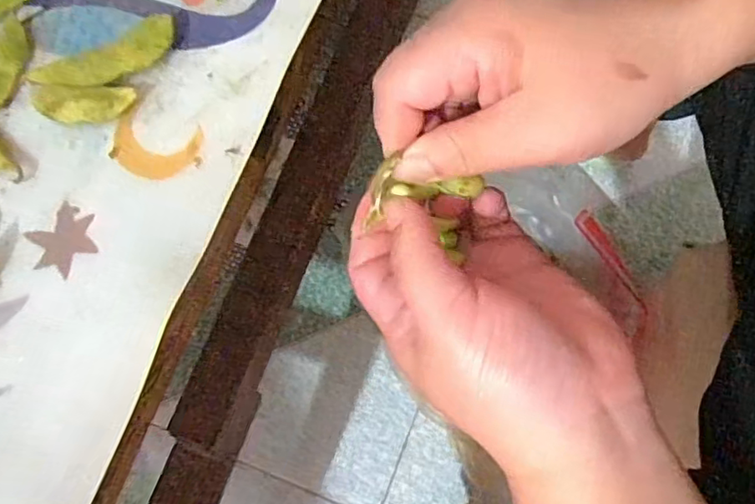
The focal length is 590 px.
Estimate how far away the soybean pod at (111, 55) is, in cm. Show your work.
Opposite edges: (32, 83), (174, 19)
True size ≈ 5.2 cm
Size in pixels = √((174 - 32)² + (83 - 19)²) = 156 px
Distance from the camera = focal length · true size / size in pixels = 590 · 5.2 / 156 = 19.7 cm
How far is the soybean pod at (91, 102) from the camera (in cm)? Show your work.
Opposite edges: (31, 99), (136, 100)
True size ≈ 3.5 cm
Size in pixels = √((136 - 31)² + (100 - 99)²) = 105 px
Distance from the camera = focal length · true size / size in pixels = 590 · 3.5 / 105 = 19.7 cm
